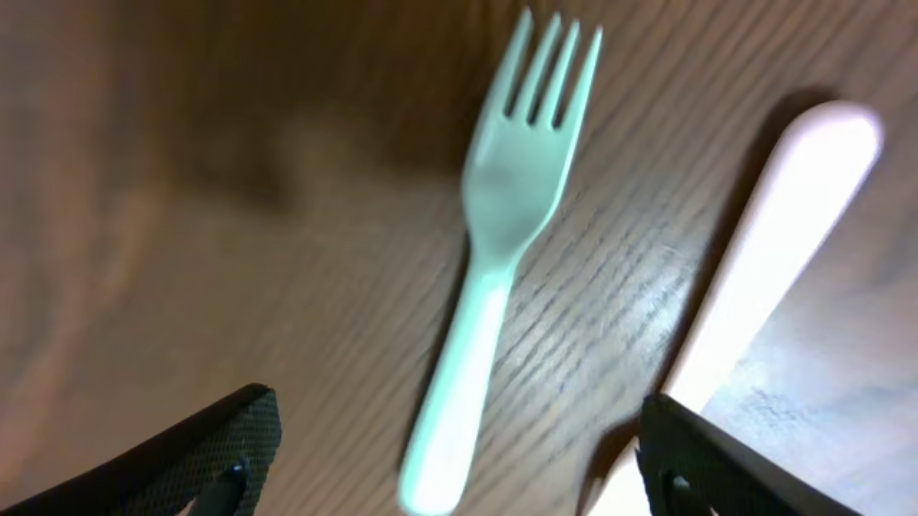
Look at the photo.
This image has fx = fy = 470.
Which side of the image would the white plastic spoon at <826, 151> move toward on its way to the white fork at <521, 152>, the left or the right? left
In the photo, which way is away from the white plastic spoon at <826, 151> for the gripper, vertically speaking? down
